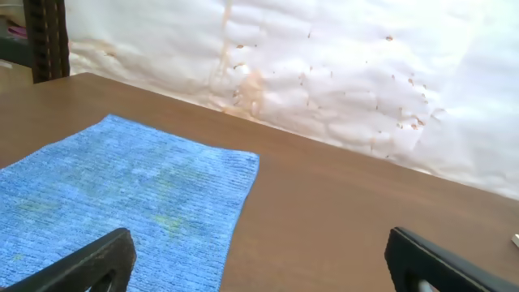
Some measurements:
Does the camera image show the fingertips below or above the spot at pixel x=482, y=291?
above
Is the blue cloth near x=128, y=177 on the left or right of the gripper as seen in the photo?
left
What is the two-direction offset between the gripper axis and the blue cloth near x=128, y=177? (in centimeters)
left: 19 cm and down: 12 cm
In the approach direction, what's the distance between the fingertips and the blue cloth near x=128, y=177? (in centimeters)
22 cm
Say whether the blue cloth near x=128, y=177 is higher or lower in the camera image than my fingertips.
higher
